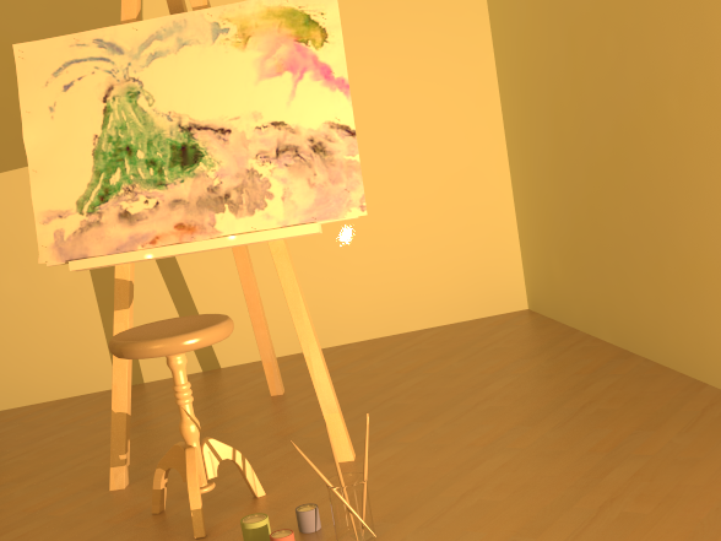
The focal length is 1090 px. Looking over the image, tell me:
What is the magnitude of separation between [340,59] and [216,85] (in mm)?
393

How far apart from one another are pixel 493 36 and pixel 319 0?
6.23 ft

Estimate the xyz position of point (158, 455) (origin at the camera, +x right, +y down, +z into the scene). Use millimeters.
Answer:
(-703, 645, 3741)

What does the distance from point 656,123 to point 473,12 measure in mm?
1696

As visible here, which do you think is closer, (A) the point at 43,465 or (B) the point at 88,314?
(A) the point at 43,465

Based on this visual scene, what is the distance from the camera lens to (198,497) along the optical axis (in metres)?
2.89

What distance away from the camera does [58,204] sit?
3419 mm

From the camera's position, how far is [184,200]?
3375 mm

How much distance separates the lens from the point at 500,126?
204 inches

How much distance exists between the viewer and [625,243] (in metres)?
4.03

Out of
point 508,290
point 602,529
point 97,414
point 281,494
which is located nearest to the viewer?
point 602,529

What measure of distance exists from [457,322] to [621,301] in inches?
47.3

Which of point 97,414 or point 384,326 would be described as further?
point 384,326

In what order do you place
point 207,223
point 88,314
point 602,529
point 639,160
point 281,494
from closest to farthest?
point 602,529
point 281,494
point 207,223
point 639,160
point 88,314

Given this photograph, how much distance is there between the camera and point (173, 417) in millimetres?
4252

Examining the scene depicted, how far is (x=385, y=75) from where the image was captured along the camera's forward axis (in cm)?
506

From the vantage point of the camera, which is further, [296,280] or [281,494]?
[296,280]

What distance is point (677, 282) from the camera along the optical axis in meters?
3.67

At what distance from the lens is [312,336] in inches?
133

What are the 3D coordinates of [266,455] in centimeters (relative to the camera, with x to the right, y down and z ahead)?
(-31, 61, 354)

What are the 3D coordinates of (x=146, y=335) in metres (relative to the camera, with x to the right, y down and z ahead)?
(-0.60, 0.18, 3.02)

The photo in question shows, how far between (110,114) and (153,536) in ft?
4.36

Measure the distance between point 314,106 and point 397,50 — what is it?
5.92ft
